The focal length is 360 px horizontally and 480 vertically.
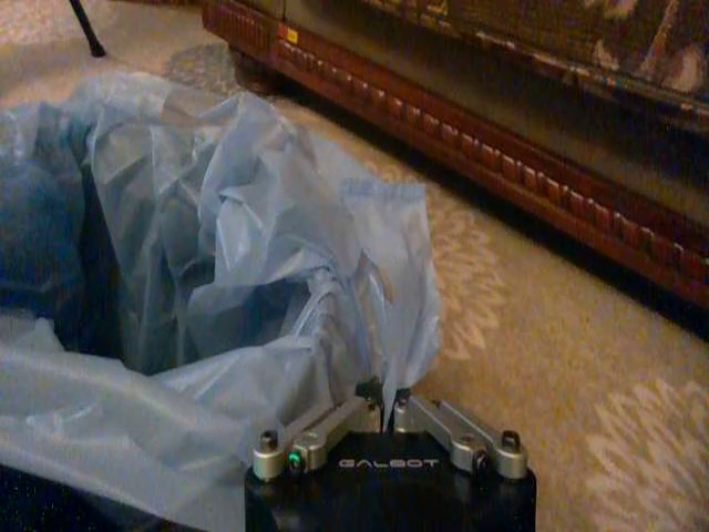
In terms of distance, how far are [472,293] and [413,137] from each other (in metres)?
0.264

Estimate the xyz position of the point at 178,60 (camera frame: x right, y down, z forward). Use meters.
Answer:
(-0.502, -0.447, 0.997)

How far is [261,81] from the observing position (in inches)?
37.52

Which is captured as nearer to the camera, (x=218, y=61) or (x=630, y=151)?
(x=630, y=151)

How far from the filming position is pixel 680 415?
52.0 centimetres

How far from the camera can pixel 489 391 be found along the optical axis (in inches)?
19.67

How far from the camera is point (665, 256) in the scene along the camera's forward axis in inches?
21.54

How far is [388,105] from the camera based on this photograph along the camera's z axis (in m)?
0.726

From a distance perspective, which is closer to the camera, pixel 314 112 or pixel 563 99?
pixel 563 99

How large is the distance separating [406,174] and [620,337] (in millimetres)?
467

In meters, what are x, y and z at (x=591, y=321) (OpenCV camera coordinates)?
(0.396, 0.062, 0.609)

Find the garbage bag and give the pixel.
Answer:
(244, 254)

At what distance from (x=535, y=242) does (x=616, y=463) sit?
352 millimetres

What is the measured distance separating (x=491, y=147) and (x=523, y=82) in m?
0.094

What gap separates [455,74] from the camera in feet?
2.100

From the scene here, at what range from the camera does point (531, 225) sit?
2.483 feet

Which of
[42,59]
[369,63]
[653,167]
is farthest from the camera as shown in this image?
[42,59]

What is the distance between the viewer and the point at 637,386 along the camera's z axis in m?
0.540
